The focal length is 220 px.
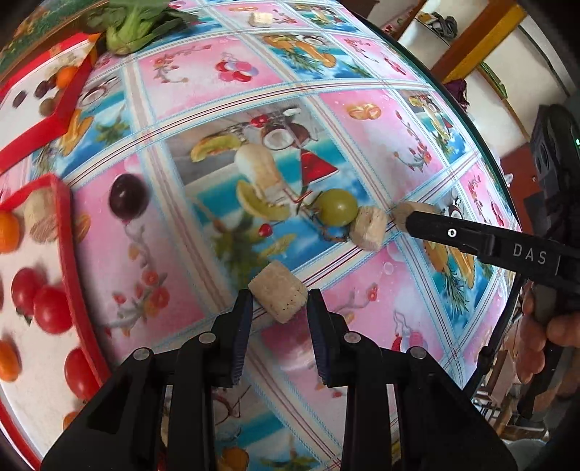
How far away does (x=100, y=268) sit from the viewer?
0.111 m

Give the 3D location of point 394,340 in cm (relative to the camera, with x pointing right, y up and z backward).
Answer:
(8.8, -7.8, -14.1)

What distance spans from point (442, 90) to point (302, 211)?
447 millimetres

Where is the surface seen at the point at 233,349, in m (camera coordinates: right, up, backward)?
(-0.017, -0.041, -0.074)

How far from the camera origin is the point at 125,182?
10.5cm

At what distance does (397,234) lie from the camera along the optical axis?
16.4 cm

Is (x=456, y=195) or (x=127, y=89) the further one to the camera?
(x=456, y=195)

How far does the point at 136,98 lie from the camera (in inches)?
5.64

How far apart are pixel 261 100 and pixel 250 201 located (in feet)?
0.320

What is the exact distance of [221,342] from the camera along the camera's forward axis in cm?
7.7

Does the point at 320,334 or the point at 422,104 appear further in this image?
the point at 422,104

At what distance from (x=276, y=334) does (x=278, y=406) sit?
0.168ft

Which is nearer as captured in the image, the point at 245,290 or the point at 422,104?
the point at 245,290

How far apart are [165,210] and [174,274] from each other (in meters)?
0.041

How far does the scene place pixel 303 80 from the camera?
0.609 feet

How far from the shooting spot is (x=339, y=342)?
7.6 cm

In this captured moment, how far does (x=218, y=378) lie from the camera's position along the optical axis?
0.064 meters
